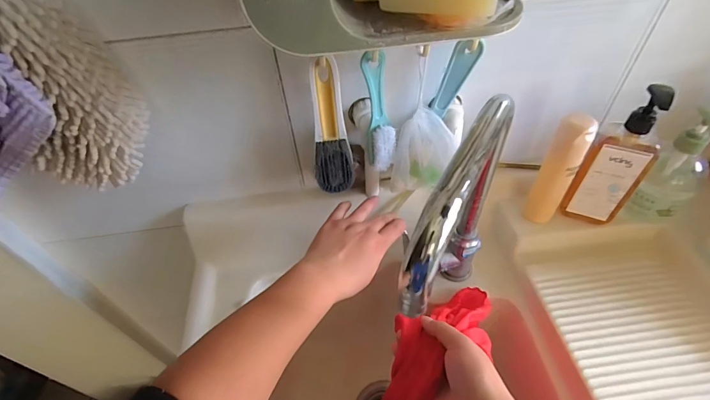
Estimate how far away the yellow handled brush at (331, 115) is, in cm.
43.9
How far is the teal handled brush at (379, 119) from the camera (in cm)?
43.1
